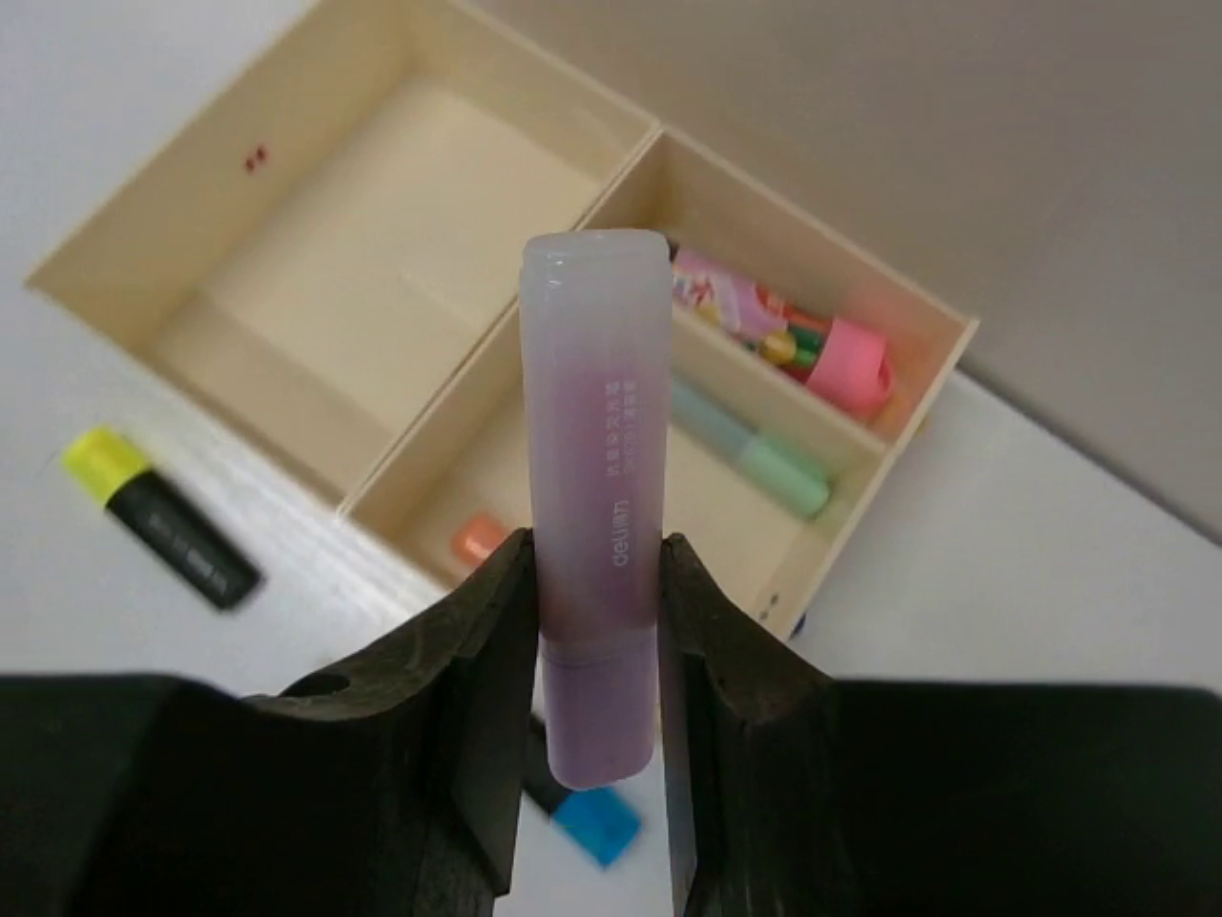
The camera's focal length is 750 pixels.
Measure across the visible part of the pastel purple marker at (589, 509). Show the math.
True span ≈ 2.2 cm
Edge pixels: (533, 509), (661, 509)
Span in the image = 661 − 533 = 128 px
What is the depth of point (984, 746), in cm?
3.2
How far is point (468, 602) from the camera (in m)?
0.104
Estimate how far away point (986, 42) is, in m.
0.247
